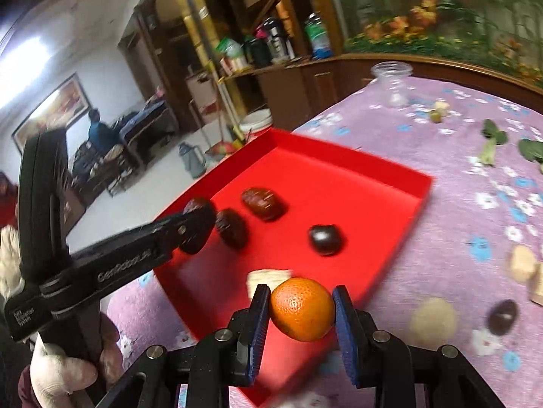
**If a level laser beam moves downward across the image from its top, which of the dark fruit located at (326,238) or the orange located at (301,307) does it cross first?
a. the orange
b. the dark fruit**
b

**Suppose the lens is sharp at the distance of the orange located at (301,307). Is the dark fruit located at (326,238) blurry from being behind the focus or in front of the focus?
a. behind the focus
b. in front of the focus**
a

